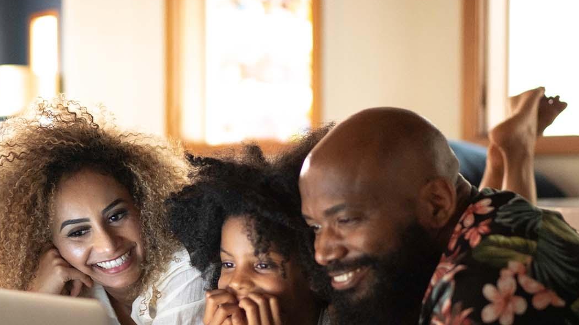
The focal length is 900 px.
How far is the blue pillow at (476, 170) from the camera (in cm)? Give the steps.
Edge pixels: (449, 142), (567, 197)
True size: about 41.9 cm
Size in pixels = sqrt((567 - 449)^2 + (197 - 142)^2) = 130 px
Distance from the camera = focal length * true size / size in pixels = 900 * 41.9 / 130 = 290.1 cm
